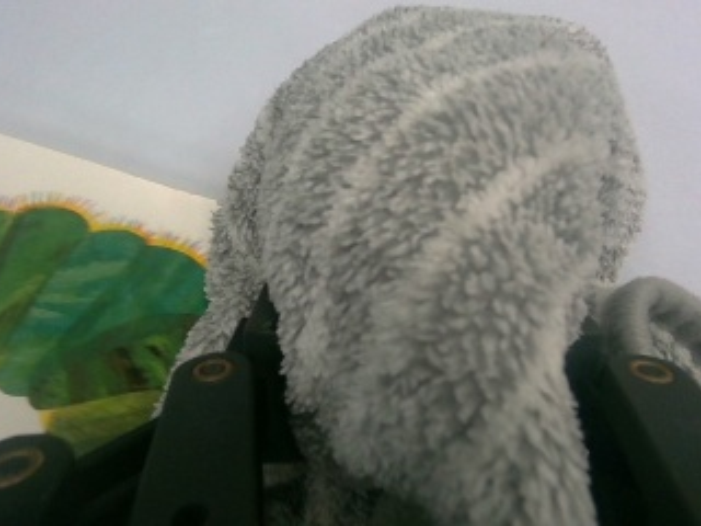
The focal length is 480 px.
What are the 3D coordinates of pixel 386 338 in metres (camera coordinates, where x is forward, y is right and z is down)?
(0.063, 0.005, 0.010)

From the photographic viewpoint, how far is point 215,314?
0.099 metres

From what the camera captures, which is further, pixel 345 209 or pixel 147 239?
pixel 147 239

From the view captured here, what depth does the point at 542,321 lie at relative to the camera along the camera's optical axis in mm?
62

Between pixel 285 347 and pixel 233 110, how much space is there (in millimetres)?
106

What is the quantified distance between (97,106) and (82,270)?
6.6 centimetres

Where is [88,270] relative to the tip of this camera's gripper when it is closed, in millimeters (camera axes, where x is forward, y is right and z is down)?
(5, -75, -7)

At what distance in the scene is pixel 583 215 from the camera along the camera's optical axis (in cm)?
7.6

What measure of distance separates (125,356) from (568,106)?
0.105 metres

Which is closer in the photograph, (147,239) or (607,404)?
(607,404)

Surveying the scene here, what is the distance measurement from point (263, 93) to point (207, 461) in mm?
130

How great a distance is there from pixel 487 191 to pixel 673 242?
0.349ft

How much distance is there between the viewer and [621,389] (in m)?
0.065

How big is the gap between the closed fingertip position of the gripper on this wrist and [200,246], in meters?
0.050

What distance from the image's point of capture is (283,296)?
0.075 meters

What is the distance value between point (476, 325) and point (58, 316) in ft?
0.328

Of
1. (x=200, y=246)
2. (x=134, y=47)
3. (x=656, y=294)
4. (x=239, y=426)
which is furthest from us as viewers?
(x=134, y=47)

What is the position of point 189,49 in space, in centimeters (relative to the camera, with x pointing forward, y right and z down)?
(16.4, -5.6, -7.4)

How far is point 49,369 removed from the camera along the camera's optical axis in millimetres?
108

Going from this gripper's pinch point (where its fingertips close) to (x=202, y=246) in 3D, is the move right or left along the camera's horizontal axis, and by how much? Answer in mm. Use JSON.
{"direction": "left", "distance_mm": 48}

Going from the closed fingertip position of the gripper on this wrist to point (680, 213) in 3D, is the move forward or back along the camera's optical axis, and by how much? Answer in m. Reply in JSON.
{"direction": "forward", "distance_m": 0.033}

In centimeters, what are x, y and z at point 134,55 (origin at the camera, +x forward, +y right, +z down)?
(16.2, -7.4, -7.1)

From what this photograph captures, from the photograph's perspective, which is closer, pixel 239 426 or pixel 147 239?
pixel 239 426

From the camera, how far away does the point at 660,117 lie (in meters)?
0.159

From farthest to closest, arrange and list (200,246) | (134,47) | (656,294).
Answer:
(134,47)
(200,246)
(656,294)

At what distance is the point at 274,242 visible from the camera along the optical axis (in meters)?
0.079

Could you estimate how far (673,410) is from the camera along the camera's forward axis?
0.199ft
